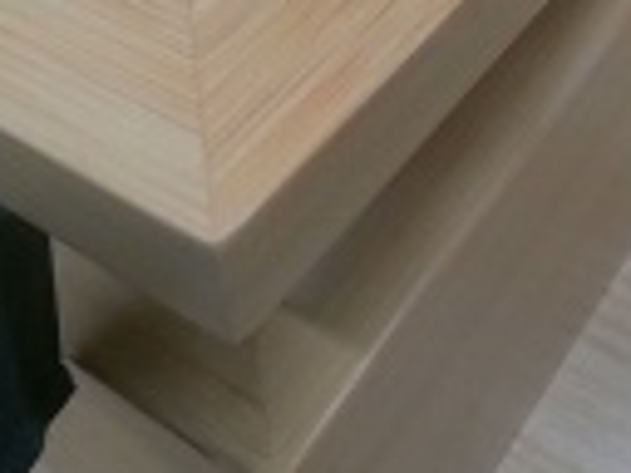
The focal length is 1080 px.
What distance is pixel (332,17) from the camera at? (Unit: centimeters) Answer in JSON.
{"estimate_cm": 7.9}
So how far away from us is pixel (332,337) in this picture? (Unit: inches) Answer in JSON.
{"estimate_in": 4.1}
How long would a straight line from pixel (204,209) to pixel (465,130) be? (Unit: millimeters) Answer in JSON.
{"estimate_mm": 40}
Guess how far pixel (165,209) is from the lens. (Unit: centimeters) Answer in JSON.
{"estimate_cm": 6.9}
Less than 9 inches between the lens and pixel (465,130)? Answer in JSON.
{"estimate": true}
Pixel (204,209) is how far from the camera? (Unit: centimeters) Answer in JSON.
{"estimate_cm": 6.9}
